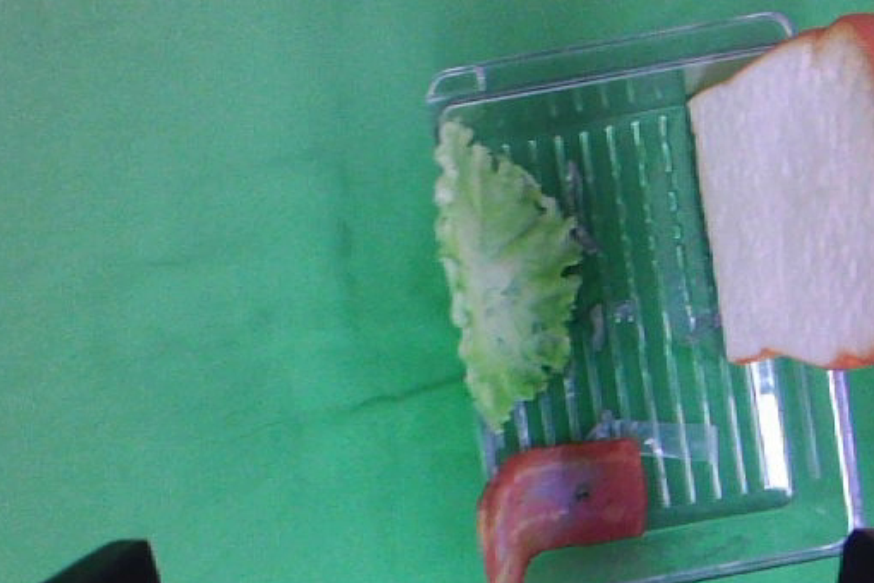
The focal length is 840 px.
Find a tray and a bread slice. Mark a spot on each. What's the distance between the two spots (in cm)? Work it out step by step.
Tray: at (746, 444), depth ~ 35.7 cm
Bread slice: at (826, 144), depth ~ 24.1 cm
Gap across the image ~ 9.6 cm
Depth gap = 35.7 - 24.1 = 11.6 cm
Distance = sqrt(gap across the image**2 + depth gap**2) = sqrt(9.6**2 + 11.6**2) = 15.1 cm
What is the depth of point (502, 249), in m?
0.343
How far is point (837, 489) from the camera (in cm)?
32.0
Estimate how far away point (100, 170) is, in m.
0.344
